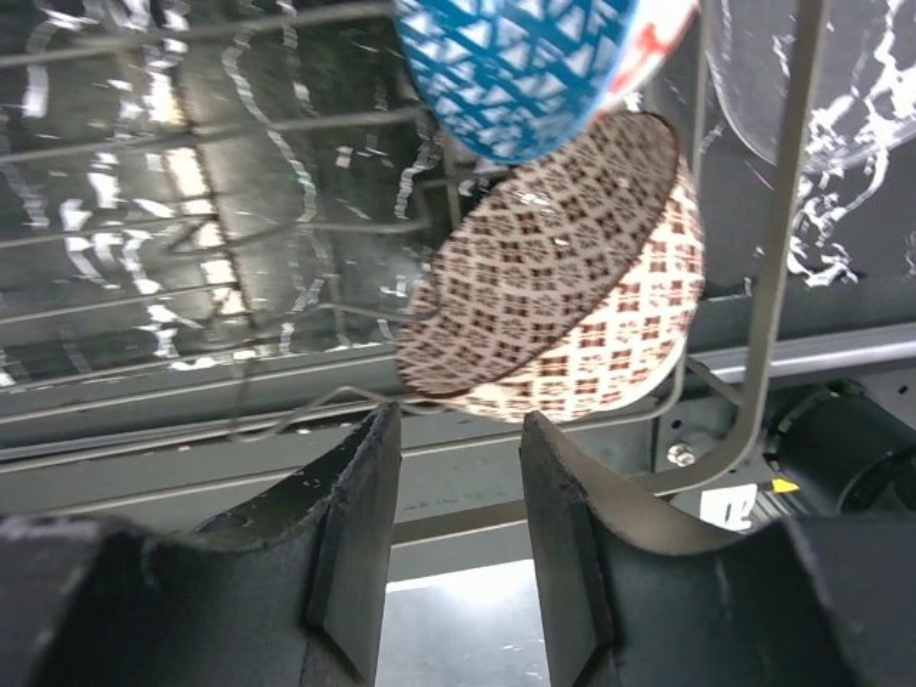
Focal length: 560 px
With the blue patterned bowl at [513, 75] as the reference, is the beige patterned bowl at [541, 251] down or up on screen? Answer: down
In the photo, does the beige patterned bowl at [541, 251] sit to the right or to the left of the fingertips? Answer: right
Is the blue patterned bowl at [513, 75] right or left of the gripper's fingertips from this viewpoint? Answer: right
